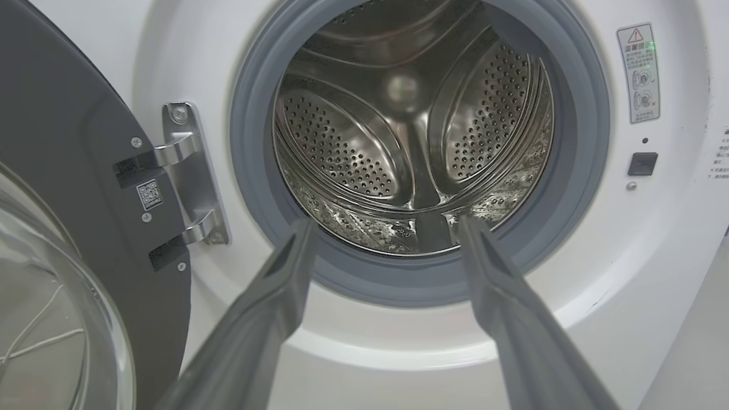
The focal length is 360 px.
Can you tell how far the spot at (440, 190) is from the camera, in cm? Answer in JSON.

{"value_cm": 77.0}

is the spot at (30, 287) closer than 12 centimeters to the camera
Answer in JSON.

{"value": false}

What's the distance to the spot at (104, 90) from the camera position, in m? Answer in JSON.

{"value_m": 0.252}

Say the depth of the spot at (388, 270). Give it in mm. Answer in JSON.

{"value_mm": 434}

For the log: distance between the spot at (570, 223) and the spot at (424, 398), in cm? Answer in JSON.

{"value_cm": 28.6}

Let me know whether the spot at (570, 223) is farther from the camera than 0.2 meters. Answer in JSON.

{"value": true}

